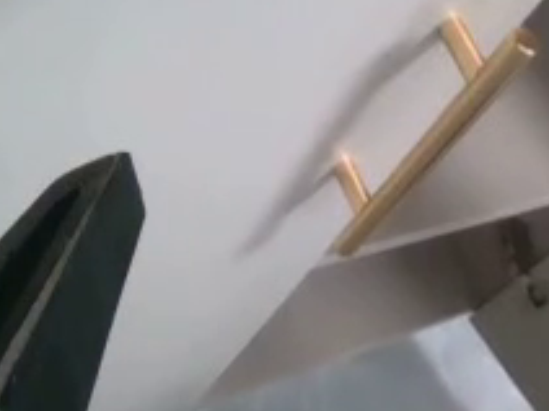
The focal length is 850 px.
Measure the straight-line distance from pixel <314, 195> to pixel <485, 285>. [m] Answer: roughly 0.435 m
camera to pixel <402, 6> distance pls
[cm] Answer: roughly 23.6 cm
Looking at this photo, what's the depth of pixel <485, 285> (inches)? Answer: roughly 28.8 in
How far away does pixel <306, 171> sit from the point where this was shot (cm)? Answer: roughly 31.2 cm
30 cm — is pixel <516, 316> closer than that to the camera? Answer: no
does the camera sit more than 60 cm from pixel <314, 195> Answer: no
